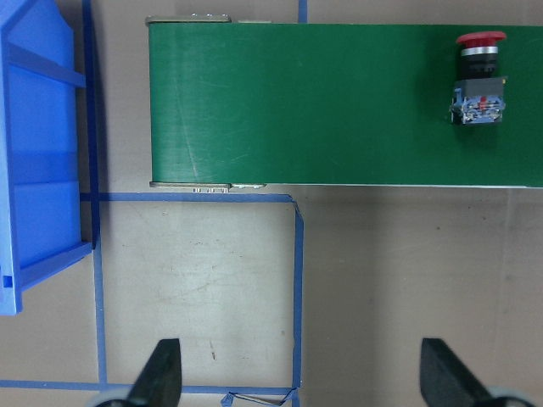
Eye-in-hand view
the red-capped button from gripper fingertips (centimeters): 33
